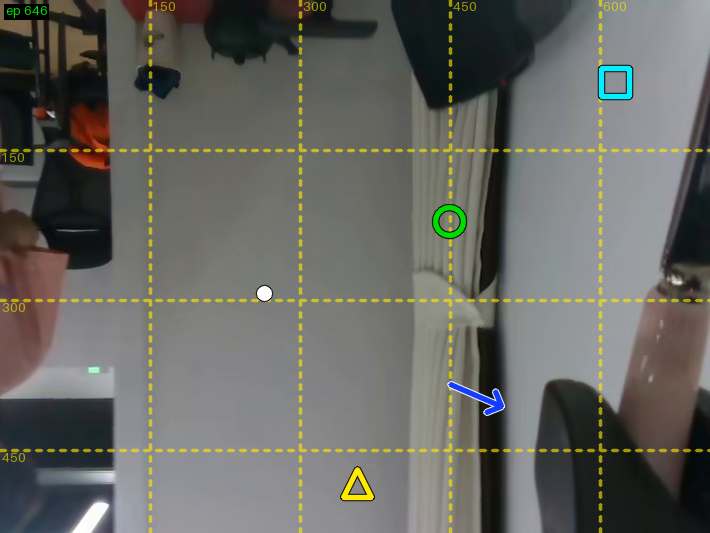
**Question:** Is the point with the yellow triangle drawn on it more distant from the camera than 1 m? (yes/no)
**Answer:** yes

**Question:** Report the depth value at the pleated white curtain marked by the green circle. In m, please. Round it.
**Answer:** 1.2 m

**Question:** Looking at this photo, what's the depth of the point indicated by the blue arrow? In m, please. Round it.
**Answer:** 1.2 m

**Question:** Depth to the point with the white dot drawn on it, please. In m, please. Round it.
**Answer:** 1.4 m

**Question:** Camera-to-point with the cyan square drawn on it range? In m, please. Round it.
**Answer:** 0.7 m

